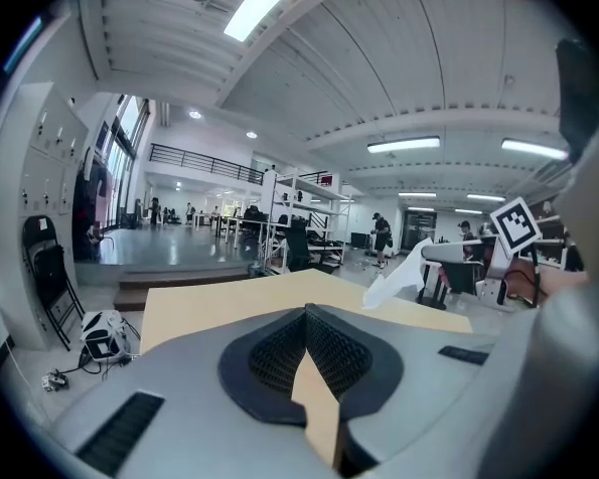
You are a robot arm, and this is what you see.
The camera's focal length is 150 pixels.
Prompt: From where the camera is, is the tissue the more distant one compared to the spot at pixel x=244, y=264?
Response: no

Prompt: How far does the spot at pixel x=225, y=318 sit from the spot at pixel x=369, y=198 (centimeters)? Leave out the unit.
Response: 558

